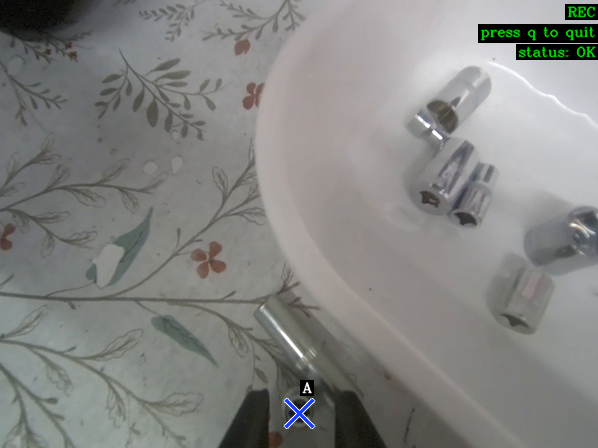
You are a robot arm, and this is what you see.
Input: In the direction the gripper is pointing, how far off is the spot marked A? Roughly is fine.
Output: 1 cm.
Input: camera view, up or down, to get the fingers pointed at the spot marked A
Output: Down.
